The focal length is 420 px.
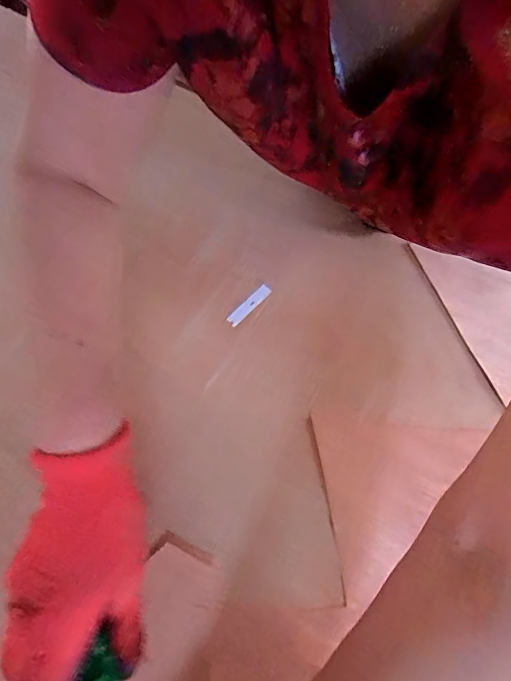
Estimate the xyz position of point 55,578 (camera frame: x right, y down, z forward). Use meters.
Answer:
(-0.115, 0.137, 0.241)

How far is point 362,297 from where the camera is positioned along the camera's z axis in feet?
1.53

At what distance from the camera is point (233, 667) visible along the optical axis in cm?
30.6

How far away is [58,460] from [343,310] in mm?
310

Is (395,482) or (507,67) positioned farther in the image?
(395,482)

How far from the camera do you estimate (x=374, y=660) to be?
0.771 feet

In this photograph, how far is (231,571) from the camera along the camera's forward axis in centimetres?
33.6

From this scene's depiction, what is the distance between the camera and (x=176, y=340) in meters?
0.43

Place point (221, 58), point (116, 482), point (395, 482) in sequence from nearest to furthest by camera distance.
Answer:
point (221, 58) < point (116, 482) < point (395, 482)

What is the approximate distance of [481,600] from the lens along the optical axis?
20.8cm

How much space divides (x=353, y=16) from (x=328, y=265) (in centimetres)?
28.4

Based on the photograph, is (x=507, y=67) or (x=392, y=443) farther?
(x=392, y=443)

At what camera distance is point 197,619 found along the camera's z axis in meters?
0.32

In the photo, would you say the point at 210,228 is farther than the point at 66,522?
Yes

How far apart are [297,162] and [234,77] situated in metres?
0.10

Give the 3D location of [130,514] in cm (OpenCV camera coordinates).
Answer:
(-8.0, 11.2, 26.9)

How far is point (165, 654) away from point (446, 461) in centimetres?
27.2

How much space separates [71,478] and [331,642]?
0.23 metres

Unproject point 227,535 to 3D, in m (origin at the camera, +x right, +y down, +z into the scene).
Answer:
(-0.023, 0.162, 0.348)

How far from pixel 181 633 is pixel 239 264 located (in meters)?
0.35

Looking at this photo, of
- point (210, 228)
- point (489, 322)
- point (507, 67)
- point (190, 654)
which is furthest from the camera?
point (210, 228)

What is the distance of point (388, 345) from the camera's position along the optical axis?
43.7cm

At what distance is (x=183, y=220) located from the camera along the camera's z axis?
1.594 feet
